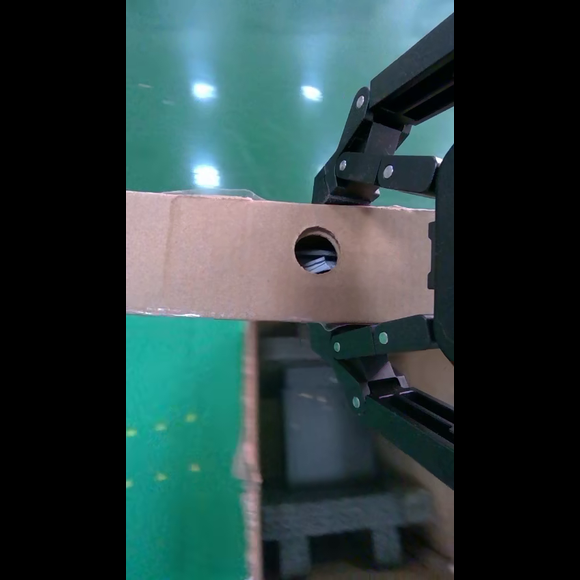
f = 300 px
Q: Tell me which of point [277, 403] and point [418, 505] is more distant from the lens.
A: point [277, 403]
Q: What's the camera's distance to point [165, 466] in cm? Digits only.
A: 49.9
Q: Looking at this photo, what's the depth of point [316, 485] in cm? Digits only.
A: 52.8
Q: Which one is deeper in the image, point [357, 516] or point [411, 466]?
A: point [411, 466]
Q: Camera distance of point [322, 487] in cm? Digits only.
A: 51.8
